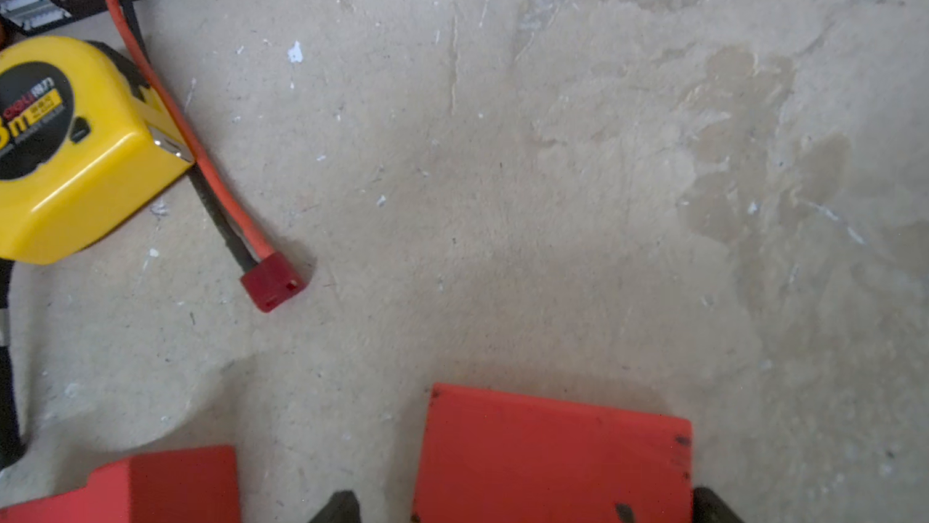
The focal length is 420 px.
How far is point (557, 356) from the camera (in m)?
0.111
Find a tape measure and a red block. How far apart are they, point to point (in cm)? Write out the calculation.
Tape measure: pixel (60, 143), depth ~ 11.8 cm
Red block: pixel (544, 474), depth ~ 9.0 cm
Gap across the image ~ 15.5 cm
Depth gap = 11.8 - 9.0 = 2.8 cm
Total distance = sqrt(gap across the image**2 + depth gap**2) = sqrt(15.5**2 + 2.8**2) = 15.8 cm
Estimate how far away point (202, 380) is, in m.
0.123
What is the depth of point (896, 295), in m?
0.104
